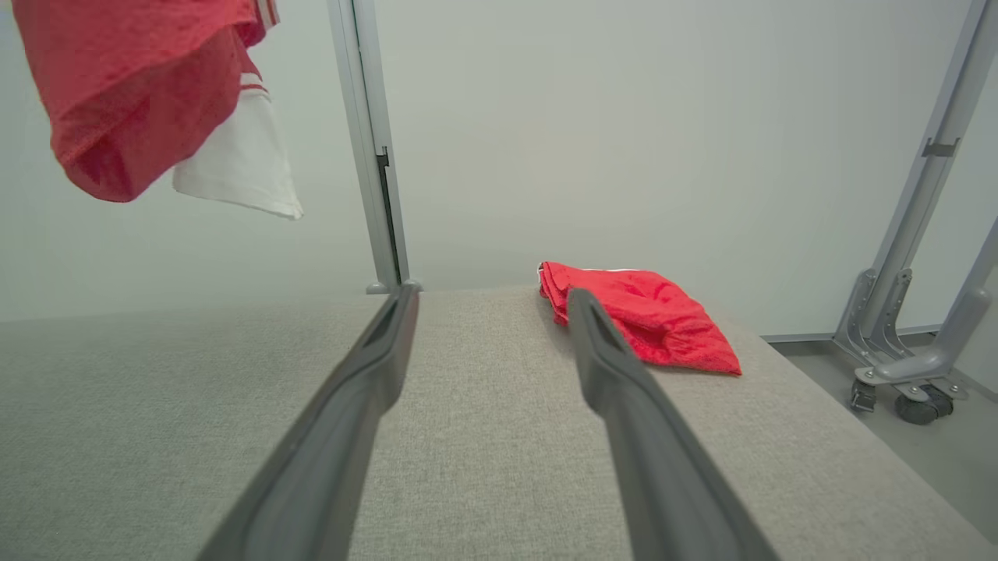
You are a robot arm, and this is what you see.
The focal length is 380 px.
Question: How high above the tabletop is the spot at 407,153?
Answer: approx. 10.6 centimeters

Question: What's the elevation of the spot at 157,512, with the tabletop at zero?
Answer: approx. 0.0 centimeters

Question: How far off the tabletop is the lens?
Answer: approx. 21.6 centimeters

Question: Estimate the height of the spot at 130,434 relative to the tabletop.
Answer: approx. 0.0 centimeters

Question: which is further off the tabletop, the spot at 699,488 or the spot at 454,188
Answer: the spot at 699,488

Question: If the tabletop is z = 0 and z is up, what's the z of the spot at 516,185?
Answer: approx. 5.0 centimeters

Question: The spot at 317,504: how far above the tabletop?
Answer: approx. 16.1 centimeters

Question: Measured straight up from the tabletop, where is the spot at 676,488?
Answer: approx. 16.0 centimeters

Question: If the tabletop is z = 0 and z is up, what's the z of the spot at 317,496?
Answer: approx. 16.2 centimeters

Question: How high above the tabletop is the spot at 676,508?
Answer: approx. 16.0 centimeters

